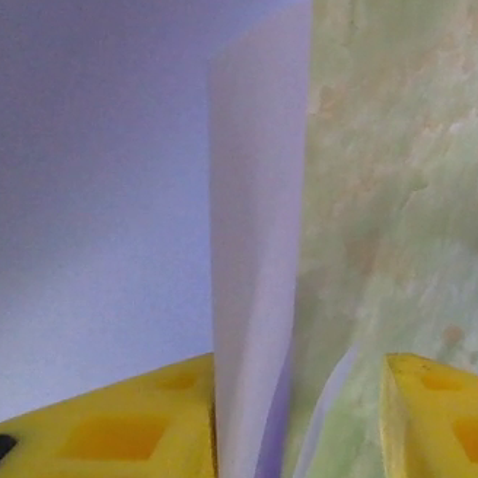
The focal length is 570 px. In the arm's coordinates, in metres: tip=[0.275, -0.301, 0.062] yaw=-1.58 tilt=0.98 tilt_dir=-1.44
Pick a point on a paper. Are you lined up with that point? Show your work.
Paper: pixel (99, 147)
Spot straight below the gripper: (116, 254)
Offset right in the image ≈ -0.001 m
Offset up in the image ≈ 0.024 m
Image right, in the arm's axes = (cos(yaw), sin(yaw)) = (cos(-1.58), sin(-1.58)) = (-0.009, -1.000)
Image up, in the arm's axes = (-sin(yaw), cos(yaw)) = (1.000, -0.009)
Move = offset right × image right + offset up × image up = -0.001 × (-0.009, -1.000) + 0.024 × (1.000, -0.009) = (0.024, 0.001) m
New position = tip + move = (0.275, -0.301) + (0.024, 0.001) = (0.299, -0.300) m
Length of the move = √(0.024² + 0.001²) = 0.024 m
Lined up (within 0.02 m)? 0.024 ≥ 0.02, so no
